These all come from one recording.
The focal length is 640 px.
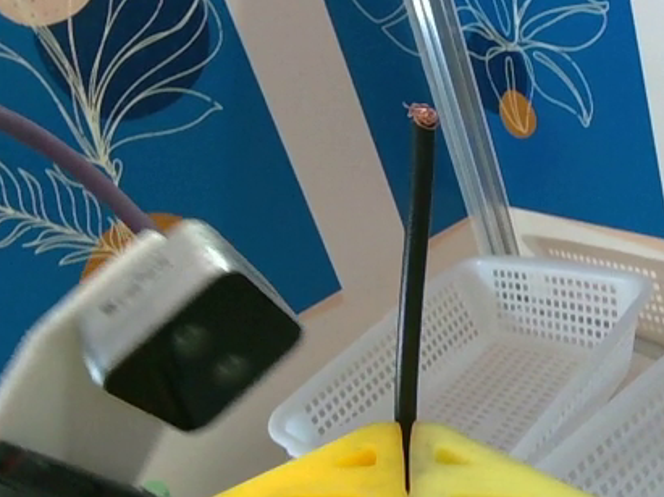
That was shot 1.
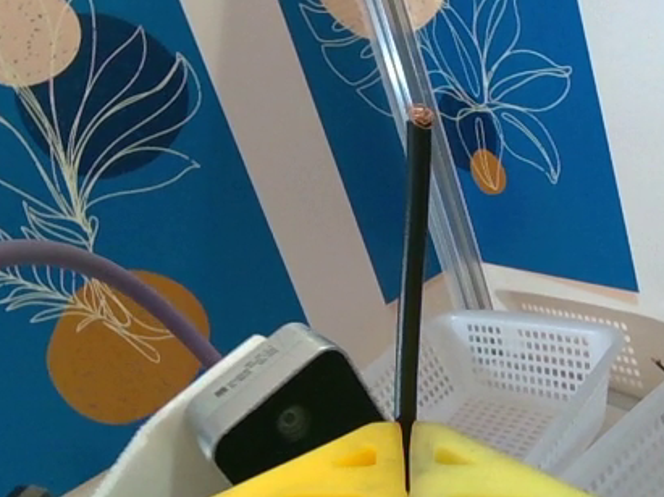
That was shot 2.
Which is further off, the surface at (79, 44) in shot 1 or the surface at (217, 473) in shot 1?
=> surface at (217, 473) in shot 1
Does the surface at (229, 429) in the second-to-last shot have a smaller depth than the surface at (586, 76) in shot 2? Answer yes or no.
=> No.
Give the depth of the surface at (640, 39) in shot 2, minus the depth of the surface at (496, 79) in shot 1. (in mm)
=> -221
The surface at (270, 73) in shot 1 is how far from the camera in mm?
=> 702
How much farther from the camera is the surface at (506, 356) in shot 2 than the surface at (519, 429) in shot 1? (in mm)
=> 113
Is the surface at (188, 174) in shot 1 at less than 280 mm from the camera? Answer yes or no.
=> No.
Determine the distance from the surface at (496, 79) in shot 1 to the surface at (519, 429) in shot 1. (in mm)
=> 399
